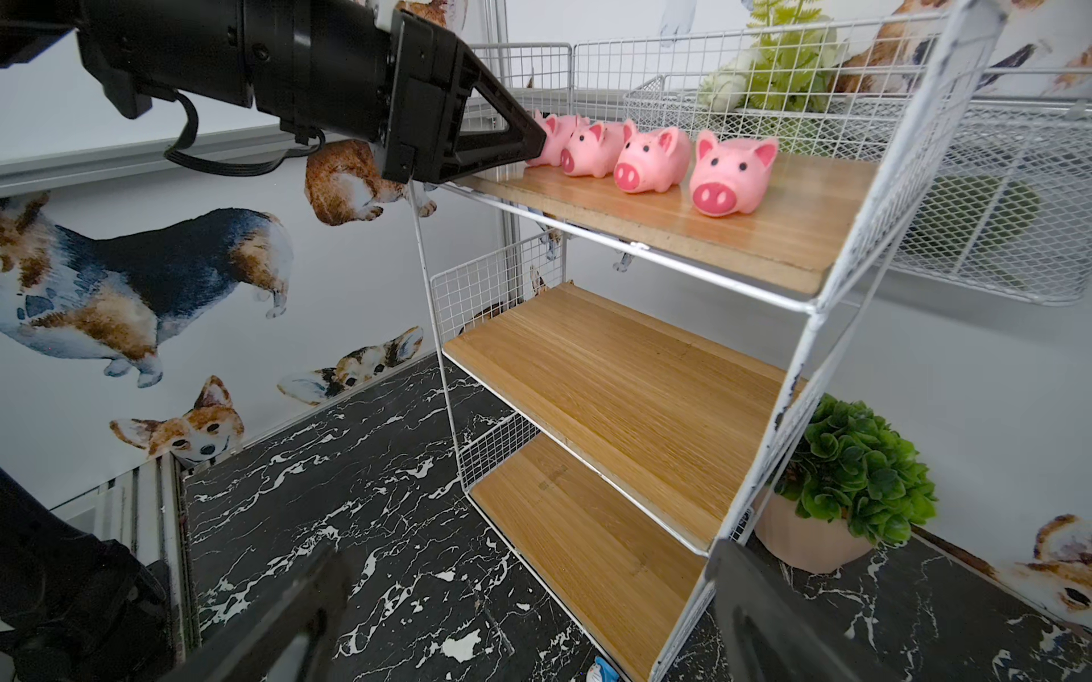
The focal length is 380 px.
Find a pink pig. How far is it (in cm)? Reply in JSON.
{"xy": [729, 181], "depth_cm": 16.5}
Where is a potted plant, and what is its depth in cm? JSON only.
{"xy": [859, 486], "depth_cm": 34.1}
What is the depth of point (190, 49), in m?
0.150
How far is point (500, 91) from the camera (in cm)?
19.8
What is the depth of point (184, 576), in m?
0.484
